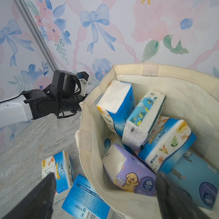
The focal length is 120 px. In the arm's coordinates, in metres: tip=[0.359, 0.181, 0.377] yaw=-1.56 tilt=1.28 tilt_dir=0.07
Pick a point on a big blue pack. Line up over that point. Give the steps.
Big blue pack: at (194, 176)
Spot straight below the gripper: (123, 208)
Error right in the picture ≈ 0.164 m
Error up in the picture ≈ 0.077 m
Picture right, in the arm's axes = (cos(yaw), sin(yaw)) = (cos(-1.56), sin(-1.56)) = (0.011, -1.000)
Picture up, in the arm's axes = (-sin(yaw), cos(yaw)) = (1.000, 0.011)
Move = error right × picture right + error up × picture up = 0.164 × (0.011, -1.000) + 0.077 × (1.000, 0.011) = (0.079, -0.163) m
Goal = tip + move = (0.359, 0.181) + (0.079, -0.163) = (0.438, 0.018) m
Distance to move = √(0.079² + (-0.163)²) = 0.181 m
Lined up to begin with (within 0.02 m)? 0.181 ≥ 0.02, so no
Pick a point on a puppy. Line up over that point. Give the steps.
Puppy: at (131, 182)
Spot straight below the gripper: (123, 208)
Error right in the picture ≈ 0.013 m
Error up in the picture ≈ 0.044 m
Picture right, in the arm's axes = (cos(yaw), sin(yaw)) = (cos(-1.56), sin(-1.56)) = (0.011, -1.000)
Picture up, in the arm's axes = (-sin(yaw), cos(yaw)) = (1.000, 0.011)
Move = error right × picture right + error up × picture up = 0.013 × (0.011, -1.000) + 0.044 × (1.000, 0.011) = (0.044, -0.013) m
Goal = tip + move = (0.359, 0.181) + (0.044, -0.013) = (0.403, 0.168) m
Distance to move = √(0.044² + (-0.013)²) = 0.046 m
Lined up to begin with (within 0.02 m)? 0.046 ≥ 0.02, so no
